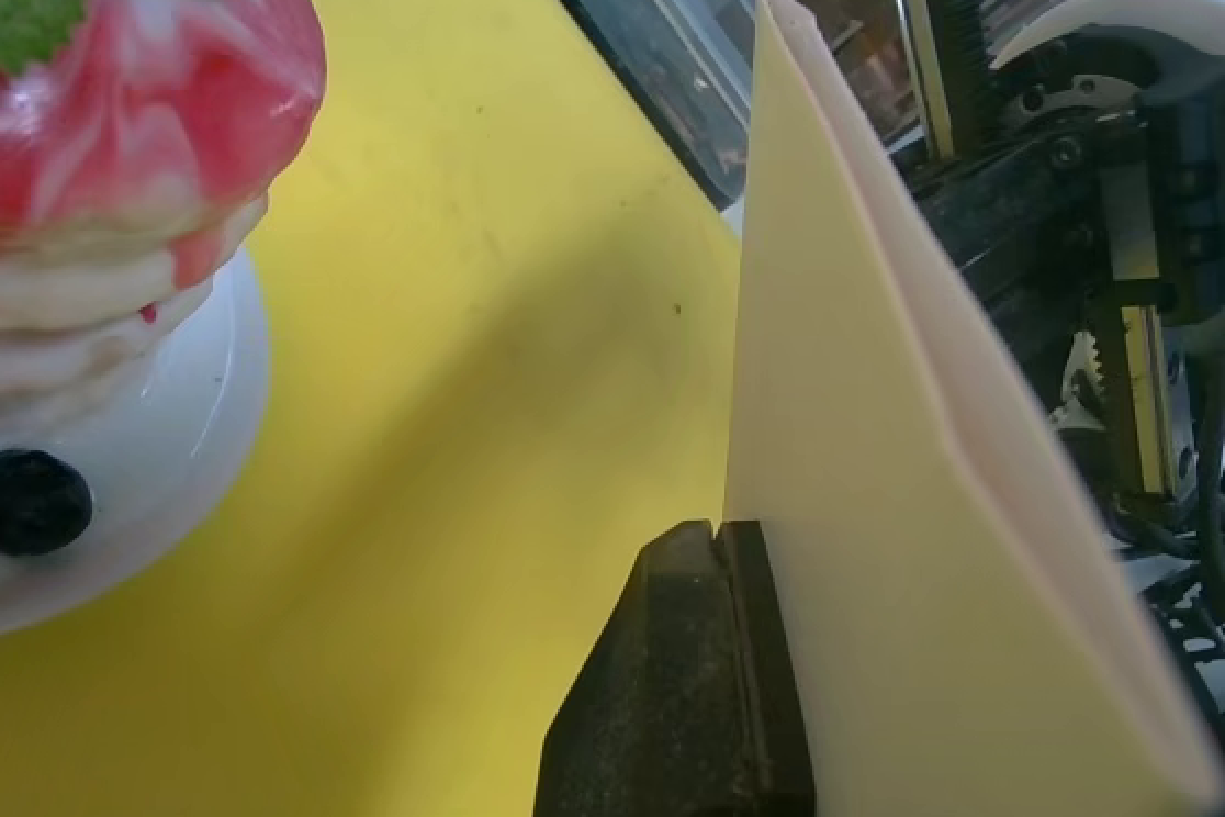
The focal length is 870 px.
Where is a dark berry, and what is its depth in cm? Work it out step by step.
Location: (31, 504)
Endpoints: (26, 451), (26, 554)
Size in pixels = 554 - 451 = 103 px
Real size: about 1.5 cm
Distance = focal length * real size / size in pixels = 870 * 1.5 / 103 = 12.7 cm
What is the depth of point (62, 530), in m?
0.12
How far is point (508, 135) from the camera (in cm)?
31.5
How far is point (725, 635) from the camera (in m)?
0.06
